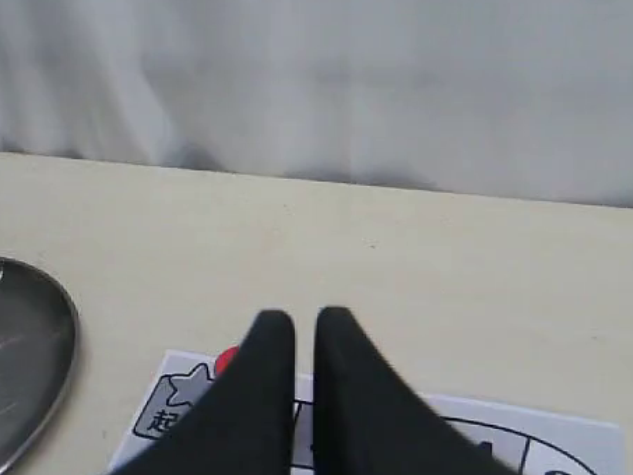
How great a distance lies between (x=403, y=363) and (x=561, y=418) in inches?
4.07

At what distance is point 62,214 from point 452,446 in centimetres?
62.4

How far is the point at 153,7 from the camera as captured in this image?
597 mm

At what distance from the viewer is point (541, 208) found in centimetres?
62.8

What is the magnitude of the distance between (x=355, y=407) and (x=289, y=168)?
601mm

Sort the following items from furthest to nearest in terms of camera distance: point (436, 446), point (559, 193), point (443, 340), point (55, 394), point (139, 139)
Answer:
point (139, 139) > point (559, 193) > point (443, 340) > point (55, 394) > point (436, 446)

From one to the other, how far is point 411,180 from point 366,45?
142mm

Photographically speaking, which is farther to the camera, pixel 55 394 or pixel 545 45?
pixel 545 45

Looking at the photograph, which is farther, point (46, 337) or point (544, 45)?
point (544, 45)

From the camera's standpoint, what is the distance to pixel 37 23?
2.065 feet

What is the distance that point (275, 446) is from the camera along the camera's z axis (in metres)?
0.074

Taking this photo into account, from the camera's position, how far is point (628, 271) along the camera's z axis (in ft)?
1.838

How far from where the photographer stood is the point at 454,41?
1.841 ft

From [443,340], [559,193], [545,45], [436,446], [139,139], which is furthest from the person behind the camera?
[139,139]

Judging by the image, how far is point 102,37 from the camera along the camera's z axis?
24.64 inches

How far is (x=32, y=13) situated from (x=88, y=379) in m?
0.354

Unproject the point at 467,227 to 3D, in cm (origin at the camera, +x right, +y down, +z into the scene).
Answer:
(13.1, -1.0, 61.0)

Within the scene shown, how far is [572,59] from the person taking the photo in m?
0.552

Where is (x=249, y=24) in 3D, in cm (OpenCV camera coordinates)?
(-5.8, -18.5, 58.8)

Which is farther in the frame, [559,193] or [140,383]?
[559,193]

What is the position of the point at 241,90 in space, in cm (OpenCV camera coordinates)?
(-7.0, -13.7, 63.2)

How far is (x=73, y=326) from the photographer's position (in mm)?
503

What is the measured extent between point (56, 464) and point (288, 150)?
350mm
